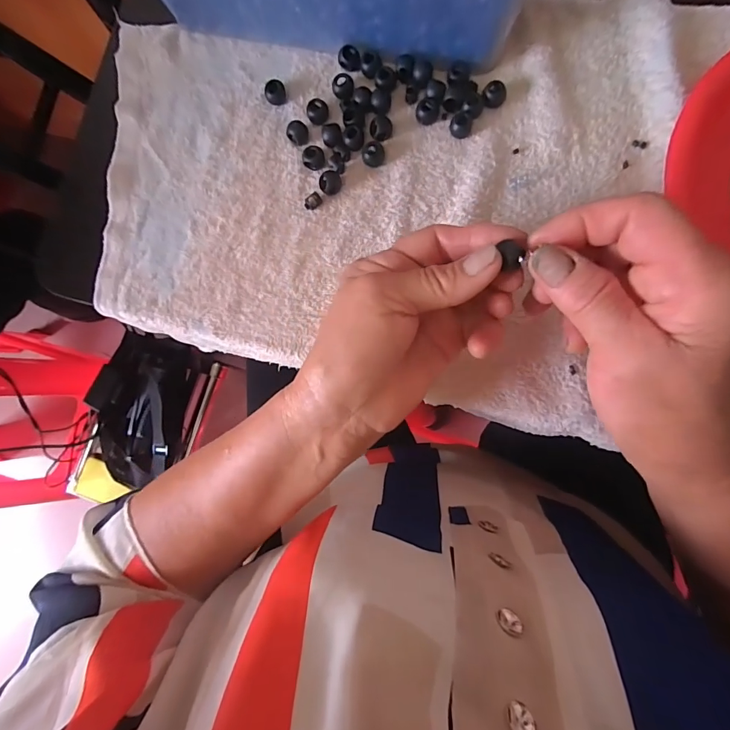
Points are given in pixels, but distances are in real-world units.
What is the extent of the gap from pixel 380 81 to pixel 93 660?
1.239 ft

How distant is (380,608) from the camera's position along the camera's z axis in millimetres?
184

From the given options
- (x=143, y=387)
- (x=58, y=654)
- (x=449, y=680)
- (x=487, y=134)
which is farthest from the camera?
(x=143, y=387)

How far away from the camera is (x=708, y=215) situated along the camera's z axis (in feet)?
0.82

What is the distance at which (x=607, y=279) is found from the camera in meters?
0.17

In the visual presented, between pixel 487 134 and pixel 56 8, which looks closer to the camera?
pixel 487 134

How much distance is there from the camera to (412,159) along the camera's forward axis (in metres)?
0.28

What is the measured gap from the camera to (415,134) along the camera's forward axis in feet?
0.93

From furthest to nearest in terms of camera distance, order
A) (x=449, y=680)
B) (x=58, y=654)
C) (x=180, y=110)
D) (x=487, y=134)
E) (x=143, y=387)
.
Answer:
(x=143, y=387), (x=180, y=110), (x=487, y=134), (x=58, y=654), (x=449, y=680)

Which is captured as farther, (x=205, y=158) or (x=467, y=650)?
(x=205, y=158)

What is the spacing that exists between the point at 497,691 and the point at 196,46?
450 millimetres

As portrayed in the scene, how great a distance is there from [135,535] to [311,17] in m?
0.35

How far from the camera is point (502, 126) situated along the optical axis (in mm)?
278

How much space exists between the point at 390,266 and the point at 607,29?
0.24m

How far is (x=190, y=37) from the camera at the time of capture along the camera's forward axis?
31.3 cm

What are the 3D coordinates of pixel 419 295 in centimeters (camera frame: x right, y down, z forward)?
(2.6, -3.3, 19.4)

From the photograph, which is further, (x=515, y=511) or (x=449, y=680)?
(x=515, y=511)

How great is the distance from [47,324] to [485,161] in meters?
1.34

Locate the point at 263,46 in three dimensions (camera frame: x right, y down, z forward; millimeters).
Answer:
(-77, -241, 303)

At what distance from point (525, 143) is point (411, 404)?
202 mm

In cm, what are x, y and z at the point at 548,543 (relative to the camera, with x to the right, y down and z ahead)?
(11.7, 11.3, 25.5)

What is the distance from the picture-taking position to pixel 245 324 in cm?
28.1

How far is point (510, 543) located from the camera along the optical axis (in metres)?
0.25
